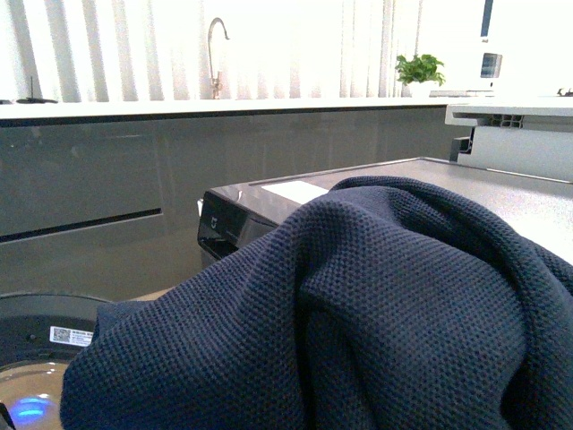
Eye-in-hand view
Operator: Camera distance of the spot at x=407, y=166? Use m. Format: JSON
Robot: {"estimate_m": 0.740}
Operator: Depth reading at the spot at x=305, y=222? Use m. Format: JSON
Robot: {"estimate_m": 0.069}
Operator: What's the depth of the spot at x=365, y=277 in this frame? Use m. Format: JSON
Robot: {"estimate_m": 0.062}
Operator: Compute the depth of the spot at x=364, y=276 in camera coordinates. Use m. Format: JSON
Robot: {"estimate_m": 0.062}
